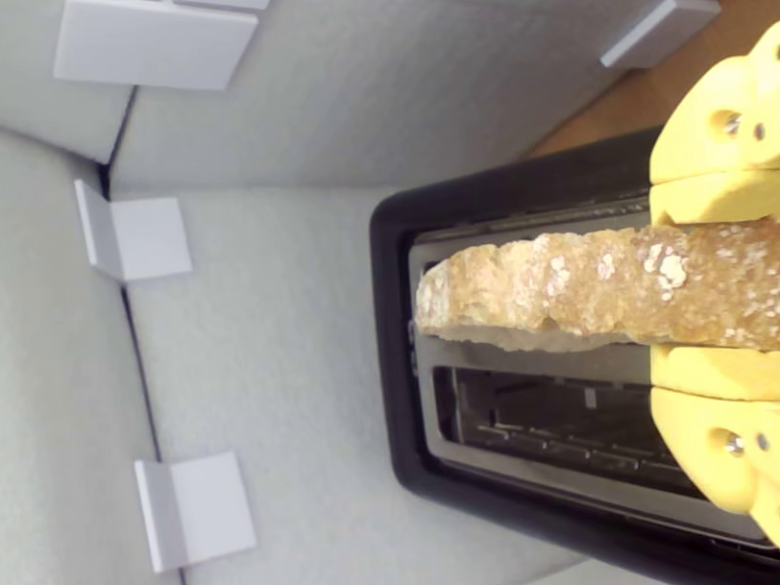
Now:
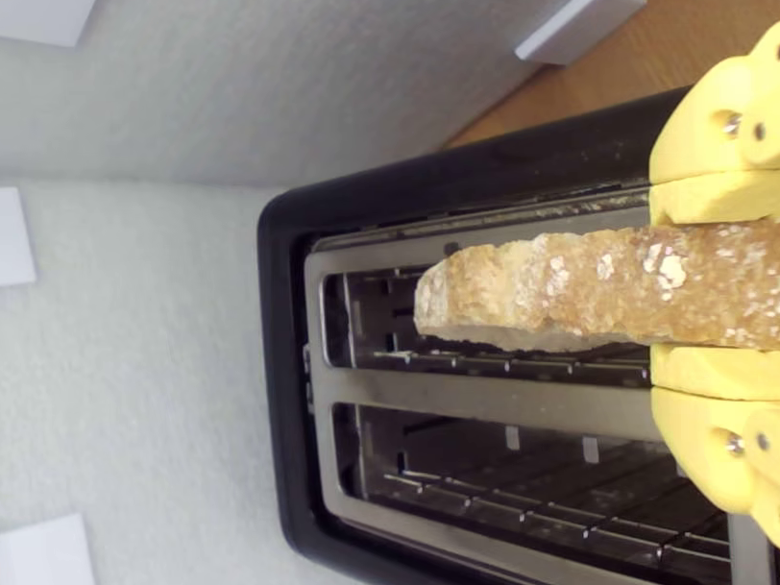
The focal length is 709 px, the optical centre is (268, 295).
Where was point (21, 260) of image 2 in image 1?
[181, 255]
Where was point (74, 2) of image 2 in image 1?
[227, 59]
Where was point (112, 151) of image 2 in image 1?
[249, 164]
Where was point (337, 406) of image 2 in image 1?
[437, 369]
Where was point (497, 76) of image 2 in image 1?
[586, 81]
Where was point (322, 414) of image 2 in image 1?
[424, 376]
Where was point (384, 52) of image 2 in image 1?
[478, 70]
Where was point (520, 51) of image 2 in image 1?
[604, 60]
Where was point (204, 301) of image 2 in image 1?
[324, 285]
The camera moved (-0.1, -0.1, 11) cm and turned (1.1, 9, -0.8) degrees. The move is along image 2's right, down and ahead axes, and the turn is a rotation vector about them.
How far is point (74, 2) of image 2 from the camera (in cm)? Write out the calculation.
In image 1: (227, 59)
Lens distortion: small
Without the rotation = (227, 59) rotated by (-1.1, -9, 0.8) degrees = (117, 68)
Shift in y = 68 - 2 = 66 px
Pixels from centre = 68 - 295 = -227 px
Depth = (focal length * move down - pixels from centre * move ahead) / shift = (709 * (-0.1) - (-227) * 11) / 66 = (-70.9 - (-2497)) / 66 = 2426.1 / 66 = 36.8 cm
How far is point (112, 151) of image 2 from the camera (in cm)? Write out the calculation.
In image 1: (249, 164)
Lens distortion: small
Without the rotation = (249, 164) rotated by (-1.1, -9, 0.8) degrees = (138, 175)
Shift in x = 138 - 112 = 26 px
Pixels from centre = 138 - 268 = -130 px
Depth = (focal length * move right - pixels from centre * move ahead) / shift = (709 * (-0.1) - (-130) * 11) / 26 = (-70.9 - (-1430)) / 26 = 1359.1 / 26 = 52.3 cm
